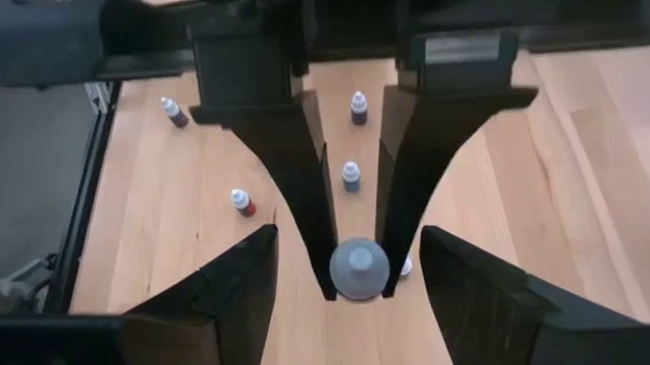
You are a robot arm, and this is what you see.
From where this photo was taken, how far away is the spot at pixel [208, 271]? Around 76 millimeters.
Could you estimate how far the spot at pixel [432, 241] is from the camera? Around 98 millimeters.
Which sits further from the lens, the spot at pixel [598, 159] or the spot at pixel [396, 266]? The spot at pixel [598, 159].
What distance is the spot at pixel [288, 235] from the camera at? Around 392 millimeters.
Tell me the distance between the camera and the spot at pixel [505, 280]. Around 72 millimeters.
